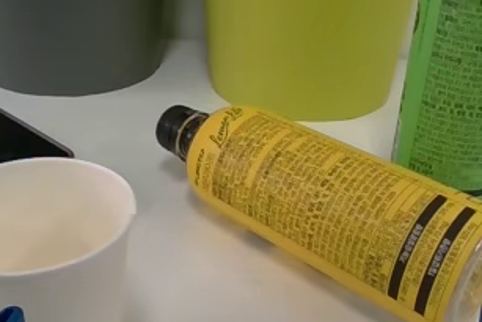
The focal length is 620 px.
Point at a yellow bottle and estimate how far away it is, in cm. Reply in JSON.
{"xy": [435, 258], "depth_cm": 25.2}
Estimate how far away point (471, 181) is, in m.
0.345
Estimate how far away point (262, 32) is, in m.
0.454
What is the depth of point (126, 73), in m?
0.515
